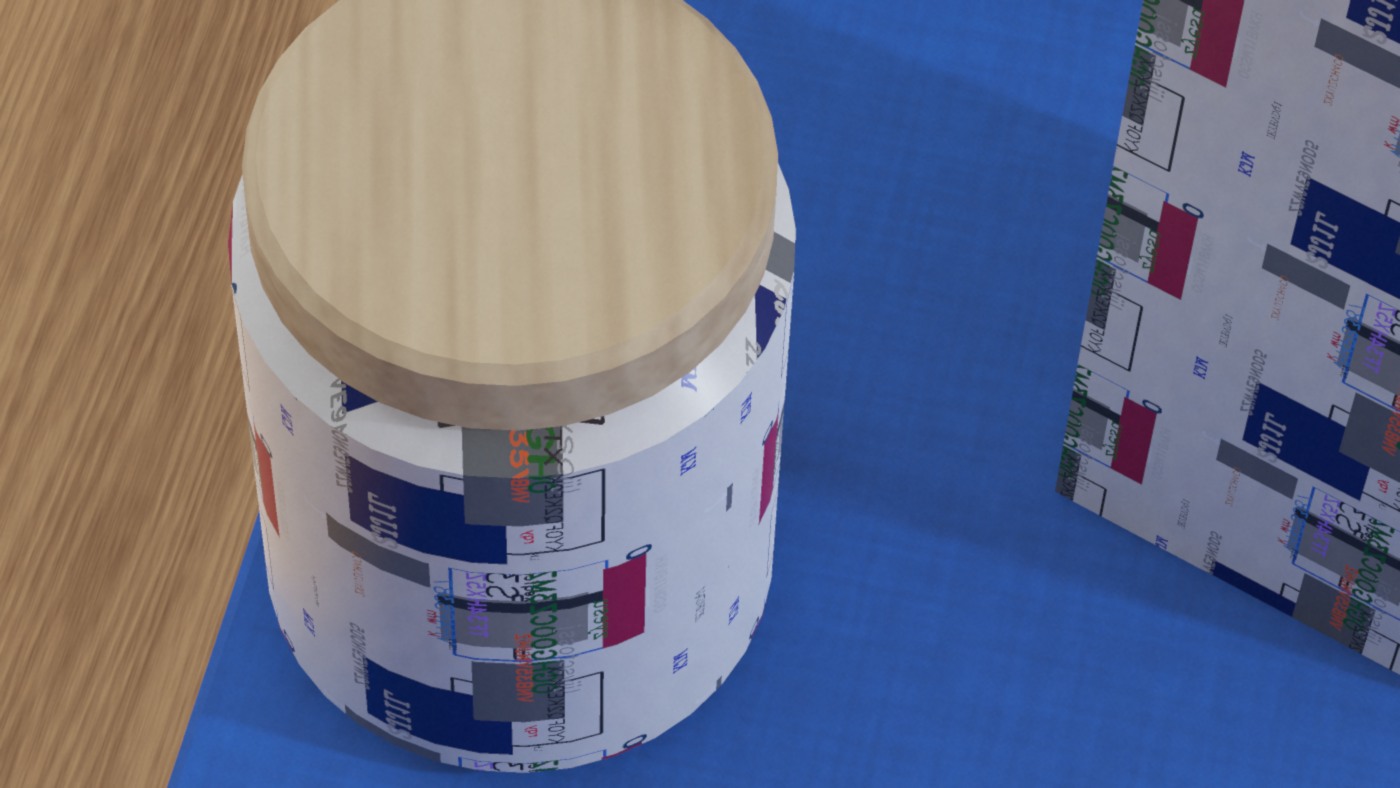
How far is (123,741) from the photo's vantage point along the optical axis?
4.819ft

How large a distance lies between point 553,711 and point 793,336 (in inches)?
3.69

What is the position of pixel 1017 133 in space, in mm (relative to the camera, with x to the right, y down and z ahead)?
(53, -44, 716)

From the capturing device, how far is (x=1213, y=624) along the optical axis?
66.6 cm

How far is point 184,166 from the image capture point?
1600 millimetres

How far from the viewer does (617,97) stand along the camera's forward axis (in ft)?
1.906

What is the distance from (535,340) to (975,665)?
0.130m

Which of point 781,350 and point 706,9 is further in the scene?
point 706,9

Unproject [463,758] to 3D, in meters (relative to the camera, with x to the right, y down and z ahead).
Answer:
(-0.035, 0.055, 0.641)

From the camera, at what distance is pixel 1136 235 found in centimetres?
61.3

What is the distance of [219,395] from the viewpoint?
5.070ft

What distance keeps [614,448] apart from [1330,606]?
0.140 m

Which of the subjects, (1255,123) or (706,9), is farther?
(706,9)

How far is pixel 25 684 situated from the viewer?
148.0 cm

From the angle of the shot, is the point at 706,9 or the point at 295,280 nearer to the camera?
the point at 295,280

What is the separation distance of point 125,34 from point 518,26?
1.067 m

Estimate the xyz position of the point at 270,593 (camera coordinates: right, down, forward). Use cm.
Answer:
(-6.6, 3.1, 65.7)

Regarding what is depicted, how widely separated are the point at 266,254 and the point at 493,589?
6.1 centimetres

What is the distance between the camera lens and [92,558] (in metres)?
1.508

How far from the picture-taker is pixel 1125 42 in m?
0.727

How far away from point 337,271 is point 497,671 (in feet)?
0.259
